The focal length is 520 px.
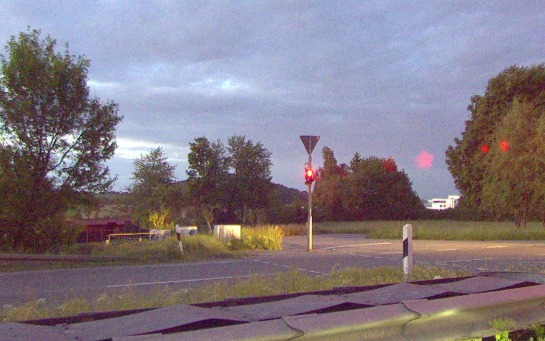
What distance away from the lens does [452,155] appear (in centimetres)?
4253

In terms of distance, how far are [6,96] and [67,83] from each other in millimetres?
2477

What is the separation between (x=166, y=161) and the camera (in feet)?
247

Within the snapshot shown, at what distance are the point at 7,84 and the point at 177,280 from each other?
33.0ft

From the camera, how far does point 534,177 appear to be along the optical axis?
1362 inches

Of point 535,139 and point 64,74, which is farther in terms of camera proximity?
point 535,139

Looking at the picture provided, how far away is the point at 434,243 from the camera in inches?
944

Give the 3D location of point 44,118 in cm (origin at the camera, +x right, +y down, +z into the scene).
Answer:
(-720, -156, 1624)

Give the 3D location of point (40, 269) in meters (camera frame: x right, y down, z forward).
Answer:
(-5.92, 2.42, 12.91)

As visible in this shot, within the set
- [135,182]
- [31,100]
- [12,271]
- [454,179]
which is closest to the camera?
[12,271]

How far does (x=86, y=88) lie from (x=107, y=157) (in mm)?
2898

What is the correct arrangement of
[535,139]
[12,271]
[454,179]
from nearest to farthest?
1. [12,271]
2. [535,139]
3. [454,179]

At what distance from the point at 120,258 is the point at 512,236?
849 inches

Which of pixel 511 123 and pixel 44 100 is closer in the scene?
pixel 44 100

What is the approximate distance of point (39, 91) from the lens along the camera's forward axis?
1563 cm

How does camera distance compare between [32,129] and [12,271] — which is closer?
[12,271]

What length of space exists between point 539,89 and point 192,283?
38437mm

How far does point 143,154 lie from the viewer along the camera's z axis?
243 feet

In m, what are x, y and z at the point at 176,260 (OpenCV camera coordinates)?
(-2.82, 2.56, 15.16)

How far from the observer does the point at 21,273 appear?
12.4m

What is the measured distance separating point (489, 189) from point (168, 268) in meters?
28.2

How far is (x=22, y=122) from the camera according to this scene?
1524 cm

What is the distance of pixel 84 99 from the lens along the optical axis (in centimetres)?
1745
